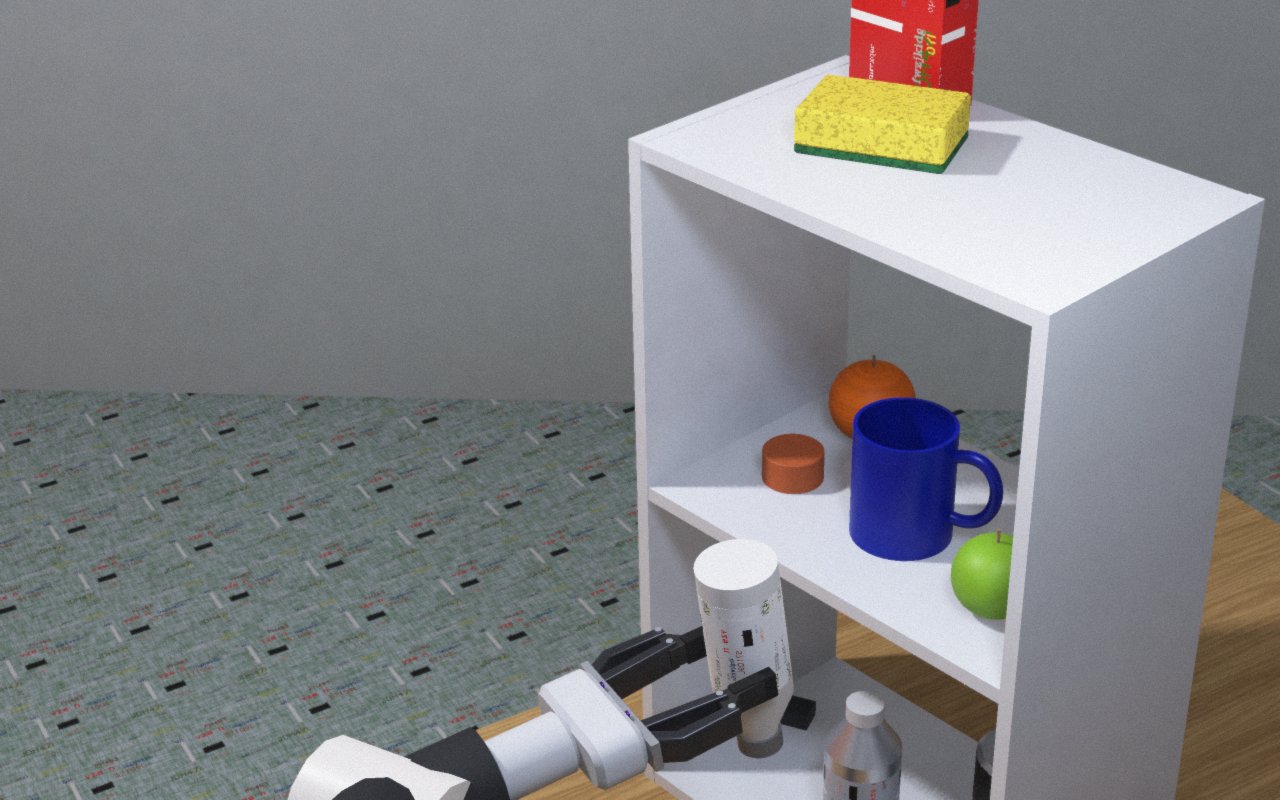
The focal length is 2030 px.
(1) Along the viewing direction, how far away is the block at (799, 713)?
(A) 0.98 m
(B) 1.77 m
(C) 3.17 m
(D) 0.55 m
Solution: B
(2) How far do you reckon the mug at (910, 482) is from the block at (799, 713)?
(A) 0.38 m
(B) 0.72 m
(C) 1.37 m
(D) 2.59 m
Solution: A
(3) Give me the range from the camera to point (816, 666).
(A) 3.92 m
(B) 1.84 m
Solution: B
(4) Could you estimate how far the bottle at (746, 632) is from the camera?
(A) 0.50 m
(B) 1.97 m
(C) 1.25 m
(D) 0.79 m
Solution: C
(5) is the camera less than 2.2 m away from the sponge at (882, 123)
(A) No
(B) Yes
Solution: B
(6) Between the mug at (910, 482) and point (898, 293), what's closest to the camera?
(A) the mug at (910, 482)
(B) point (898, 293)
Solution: A
